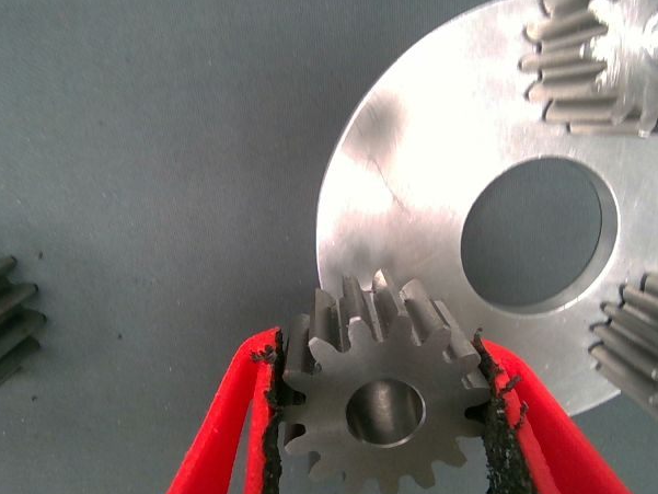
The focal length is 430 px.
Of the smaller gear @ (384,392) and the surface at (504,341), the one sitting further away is the surface at (504,341).
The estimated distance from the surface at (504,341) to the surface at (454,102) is eighty-two millimetres.
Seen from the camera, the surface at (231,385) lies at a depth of seventy-five millimetres.
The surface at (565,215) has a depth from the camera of one hundred forty-two millimetres.
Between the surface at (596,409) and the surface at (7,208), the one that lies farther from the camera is the surface at (596,409).
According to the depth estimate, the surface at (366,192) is one hundred twenty-nine millimetres from the camera.
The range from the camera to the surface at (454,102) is one hundred twenty-four millimetres.
